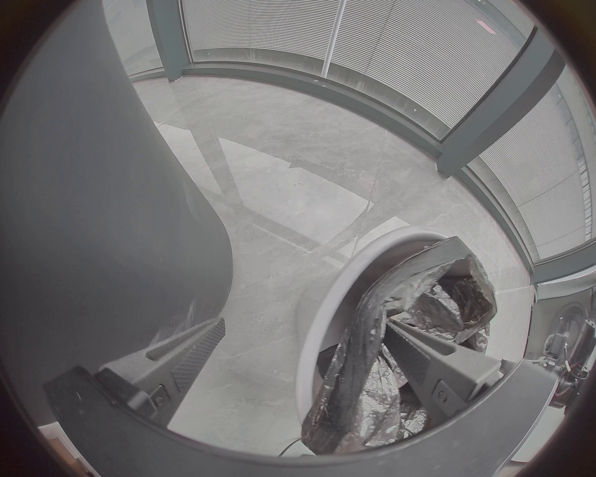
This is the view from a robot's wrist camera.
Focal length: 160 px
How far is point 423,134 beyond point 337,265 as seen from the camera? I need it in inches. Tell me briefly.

Point 423,134 is farther by 5.8 in.

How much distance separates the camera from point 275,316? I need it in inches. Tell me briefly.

It's about 11.9 in away.

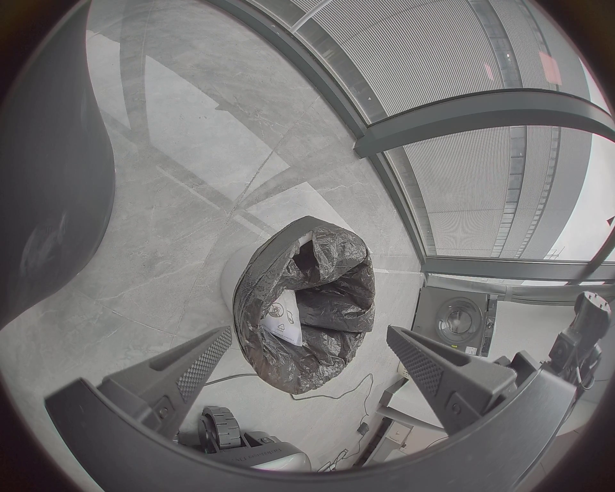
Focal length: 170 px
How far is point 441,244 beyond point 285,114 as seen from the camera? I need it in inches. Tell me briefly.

Point 441,244 is farther by 32.1 in.

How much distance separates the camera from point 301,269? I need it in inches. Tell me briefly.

It's about 6.6 in away.

